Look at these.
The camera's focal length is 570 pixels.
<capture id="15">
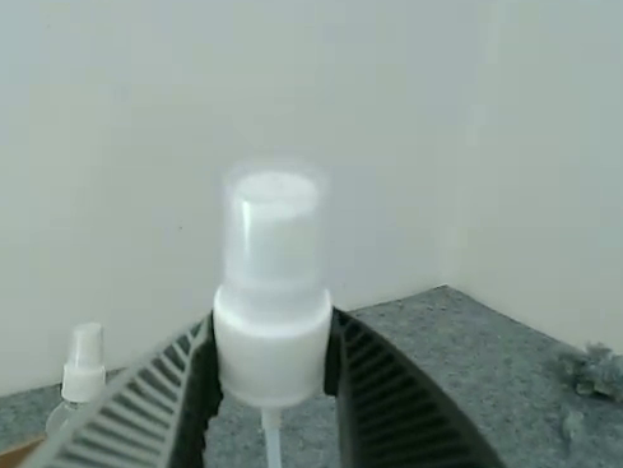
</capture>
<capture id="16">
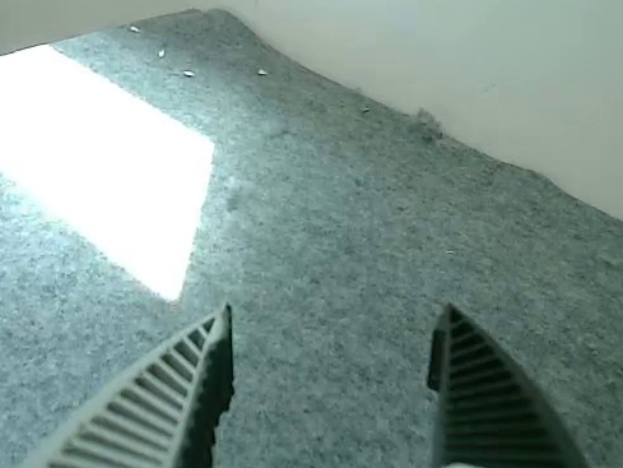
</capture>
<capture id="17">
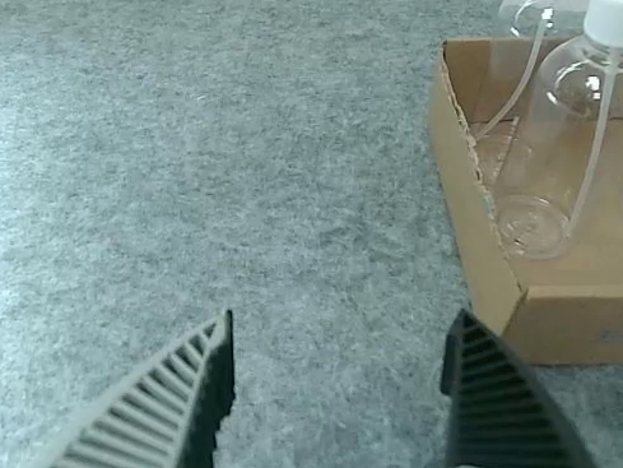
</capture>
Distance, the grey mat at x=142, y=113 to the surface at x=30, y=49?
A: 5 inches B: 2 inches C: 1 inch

A

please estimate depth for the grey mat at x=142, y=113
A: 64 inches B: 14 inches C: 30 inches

B

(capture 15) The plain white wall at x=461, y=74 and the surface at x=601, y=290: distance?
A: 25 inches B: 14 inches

B

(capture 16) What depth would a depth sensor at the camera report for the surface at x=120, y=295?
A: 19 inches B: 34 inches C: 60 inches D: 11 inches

D

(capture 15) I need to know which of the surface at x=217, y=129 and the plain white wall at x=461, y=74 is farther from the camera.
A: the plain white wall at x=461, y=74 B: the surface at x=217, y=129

A

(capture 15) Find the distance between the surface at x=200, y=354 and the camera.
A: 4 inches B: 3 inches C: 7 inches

A

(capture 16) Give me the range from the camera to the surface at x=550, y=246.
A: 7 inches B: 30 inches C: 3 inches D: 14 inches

D

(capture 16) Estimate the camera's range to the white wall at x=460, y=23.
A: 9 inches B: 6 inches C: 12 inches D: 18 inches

D

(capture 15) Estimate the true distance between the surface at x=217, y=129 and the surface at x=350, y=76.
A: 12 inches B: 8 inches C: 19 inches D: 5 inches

B

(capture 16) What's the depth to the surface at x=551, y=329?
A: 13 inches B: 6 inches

A

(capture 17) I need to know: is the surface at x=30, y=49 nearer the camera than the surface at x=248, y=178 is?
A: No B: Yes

A

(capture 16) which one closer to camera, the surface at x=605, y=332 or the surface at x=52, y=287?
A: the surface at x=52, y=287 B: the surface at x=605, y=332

A

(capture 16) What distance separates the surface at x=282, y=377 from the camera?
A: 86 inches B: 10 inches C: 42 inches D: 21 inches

B

